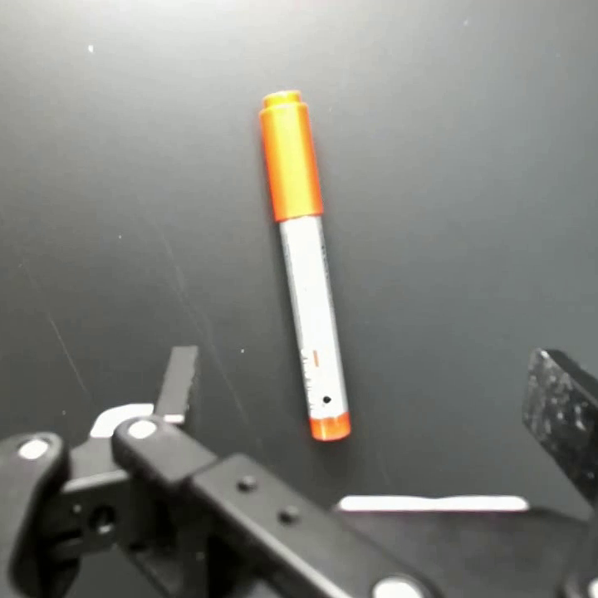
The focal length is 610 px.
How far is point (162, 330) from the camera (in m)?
0.262
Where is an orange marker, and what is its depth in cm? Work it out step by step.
Position in the image: (284, 115)
Edges: (280, 91), (332, 440)
Apparent size = √((332 − 280)² + (440 − 91)²) = 353 px
True size ≈ 14.0 cm
Depth = focal length × true size / apparent size = 610 × 14.0 / 353 = 24.2 cm
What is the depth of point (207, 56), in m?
0.252
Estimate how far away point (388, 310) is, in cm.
25.9
